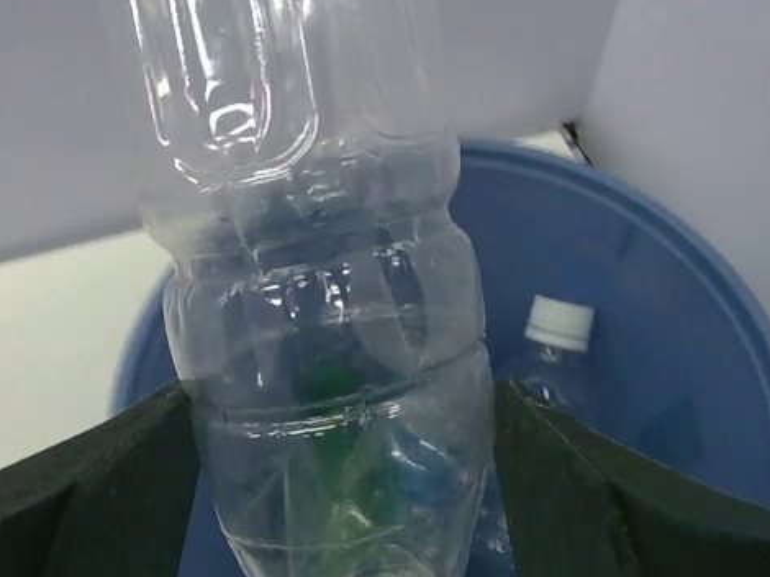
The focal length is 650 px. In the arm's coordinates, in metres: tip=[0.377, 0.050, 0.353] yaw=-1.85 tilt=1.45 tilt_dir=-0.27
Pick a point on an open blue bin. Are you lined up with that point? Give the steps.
Open blue bin: at (710, 299)
Spot straight below the gripper: (349, 393)
Error right in the picture: about 0.135 m
Error up in the picture: about 0.078 m
Picture right, in the arm's axes = (cos(yaw), sin(yaw)) = (cos(-1.85), sin(-1.85)) = (-0.276, -0.961)
Picture up, in the arm's axes = (-sin(yaw), cos(yaw)) = (0.961, -0.276)
Move = error right * picture right + error up * picture up = 0.135 * (-0.276, -0.961) + 0.078 * (0.961, -0.276) = (0.038, -0.151) m
Target = tip + move = (0.377, 0.050) + (0.038, -0.151) = (0.415, -0.101) m
Length of the move = sqrt(0.038^2 + (-0.151)^2) = 0.156 m
Lined up (within 0.02 m)? 0.156 >= 0.02, so no
